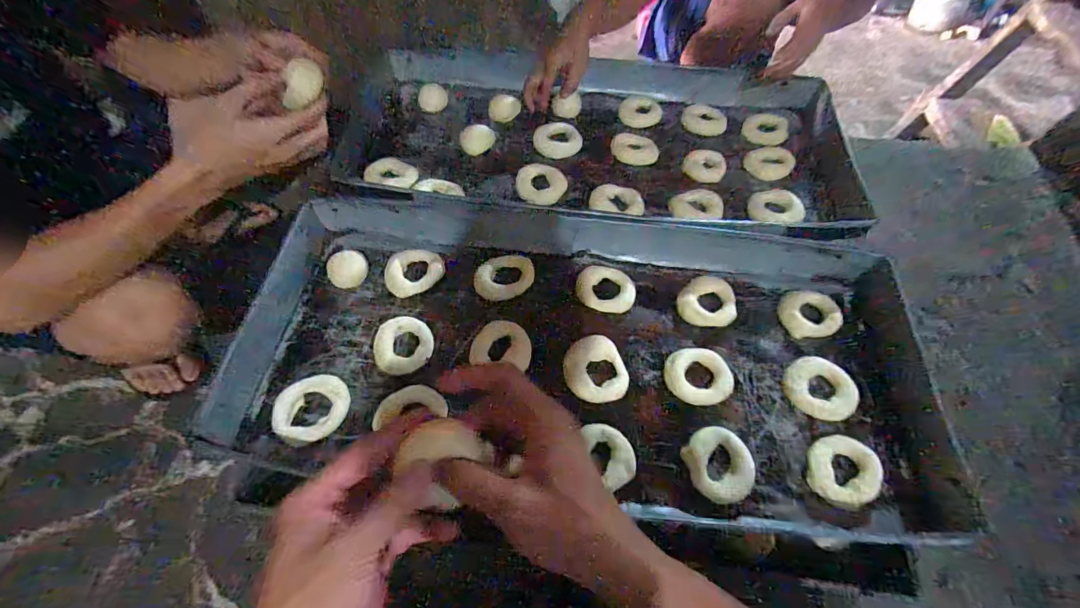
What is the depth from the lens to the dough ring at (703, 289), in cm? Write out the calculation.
Edge pixels: (676, 301), (736, 301)
Real size parallel to the image plane ≈ 8.3 cm
Size in the image = 736 − 676 = 60 px
Focal length ≈ 450 px
Depth = focal length × real size ÷ size in the image = 450 × 8.3 ÷ 60 = 62.3 cm
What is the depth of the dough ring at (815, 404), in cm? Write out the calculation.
Edge pixels: (783, 389), (858, 389)
Real size parallel to the image plane ≈ 9.4 cm
Size in the image = 858 − 783 = 75 px
Depth = focal length × real size ÷ size in the image = 450 × 9.4 ÷ 75 = 56.4 cm
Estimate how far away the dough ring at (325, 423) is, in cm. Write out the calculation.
Edge pixels: (272, 408), (349, 408)
Real size parallel to the image plane ≈ 9.2 cm
Size in the image = 349 − 272 = 77 px
Depth = focal length × real size ÷ size in the image = 450 × 9.2 ÷ 77 = 53.8 cm
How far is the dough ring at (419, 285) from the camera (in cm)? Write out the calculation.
Edge pixels: (384, 273), (445, 273)
Real size parallel to the image plane ≈ 8.6 cm
Size in the image = 445 − 384 = 61 px
Depth = focal length × real size ÷ size in the image = 450 × 8.6 ÷ 61 = 63.4 cm
